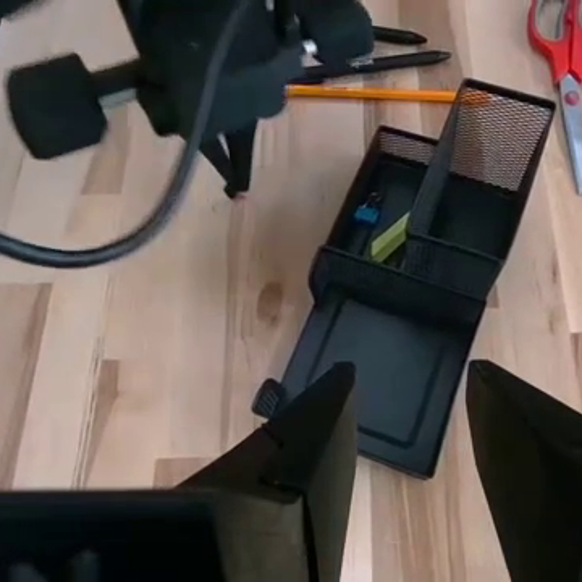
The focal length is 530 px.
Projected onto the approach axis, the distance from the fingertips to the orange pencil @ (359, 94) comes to 34cm.
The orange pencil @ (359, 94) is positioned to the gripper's left.
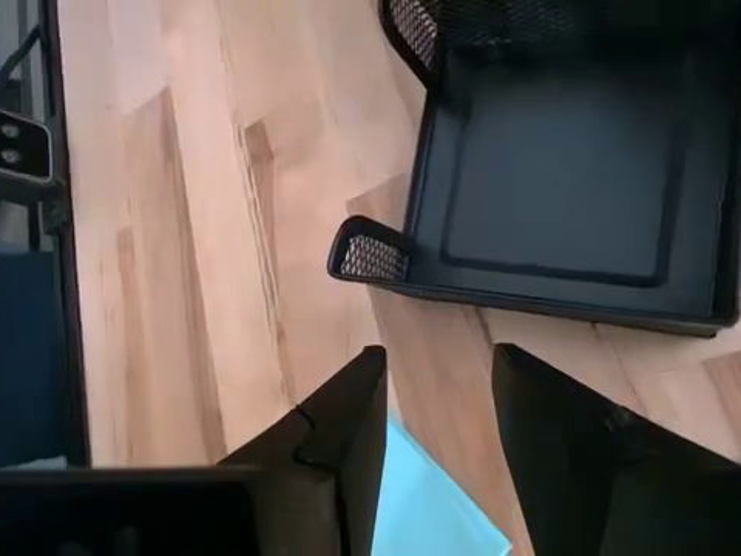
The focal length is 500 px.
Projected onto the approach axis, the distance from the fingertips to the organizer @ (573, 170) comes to 8cm.
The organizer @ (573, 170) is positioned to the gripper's right.
